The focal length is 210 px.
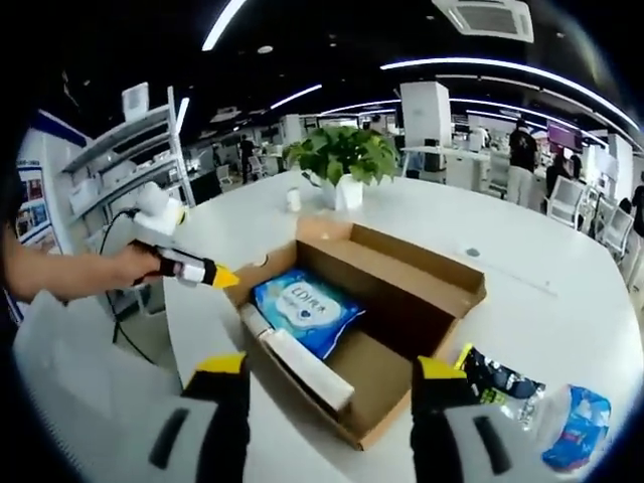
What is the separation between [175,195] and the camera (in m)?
1.642

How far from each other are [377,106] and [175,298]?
6.697 meters

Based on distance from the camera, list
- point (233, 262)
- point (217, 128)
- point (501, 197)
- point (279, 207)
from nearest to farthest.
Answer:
point (233, 262), point (279, 207), point (501, 197), point (217, 128)

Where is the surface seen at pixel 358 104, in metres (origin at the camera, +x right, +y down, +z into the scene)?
(0.825, -4.639, 5.070)

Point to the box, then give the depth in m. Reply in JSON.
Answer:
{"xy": [433, 277], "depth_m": 0.342}

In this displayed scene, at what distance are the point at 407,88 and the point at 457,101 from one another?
1763 millimetres

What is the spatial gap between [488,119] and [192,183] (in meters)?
7.204

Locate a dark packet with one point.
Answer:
[498, 382]

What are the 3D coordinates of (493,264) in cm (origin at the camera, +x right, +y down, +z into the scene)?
(36.0, 1.1, 37.0)

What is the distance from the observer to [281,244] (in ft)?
1.855

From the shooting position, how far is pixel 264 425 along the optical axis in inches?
7.29

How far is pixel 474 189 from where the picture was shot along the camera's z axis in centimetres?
251.1

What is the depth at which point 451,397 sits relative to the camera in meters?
0.058

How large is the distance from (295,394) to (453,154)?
326.4 cm

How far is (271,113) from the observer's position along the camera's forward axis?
5.279 m

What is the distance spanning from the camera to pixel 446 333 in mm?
178

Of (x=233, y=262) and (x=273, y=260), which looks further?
(x=233, y=262)

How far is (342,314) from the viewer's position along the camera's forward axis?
0.288m

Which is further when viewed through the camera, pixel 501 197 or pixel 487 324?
pixel 501 197

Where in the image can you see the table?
[543,302]
